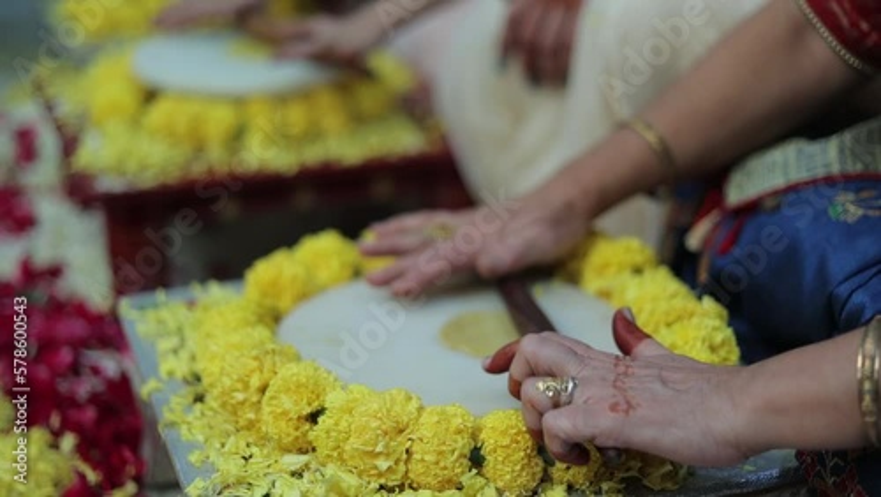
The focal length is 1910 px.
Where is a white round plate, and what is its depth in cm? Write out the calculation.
Location: (416, 341)
Edges: (282, 341), (610, 337)
Apparent size = √((610 - 282)² + (341 - 337)²) = 328 px
Physical size ≈ 23.5 cm
Depth = focal length × physical size / apparent size = 1910 × 23.5 / 328 = 136.8 cm
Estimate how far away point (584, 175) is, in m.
1.46
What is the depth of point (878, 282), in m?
1.28
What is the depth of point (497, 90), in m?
1.85
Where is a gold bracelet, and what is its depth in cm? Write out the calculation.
Location: (654, 143)
Edges: (633, 118), (675, 175)
Apparent size = √((675 - 633)² + (175 - 118)²) = 71 px
Physical size ≈ 5.4 cm
Depth = focal length × physical size / apparent size = 1910 × 5.4 / 71 = 145.3 cm
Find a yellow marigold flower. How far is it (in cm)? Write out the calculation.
Location: (367, 432)
Edges: (310, 434), (411, 430)
Apparent size = √((411 - 310)² + (434 - 430)²) = 101 px
Physical size ≈ 6.4 cm
Depth = focal length × physical size / apparent size = 1910 × 6.4 / 101 = 121.0 cm
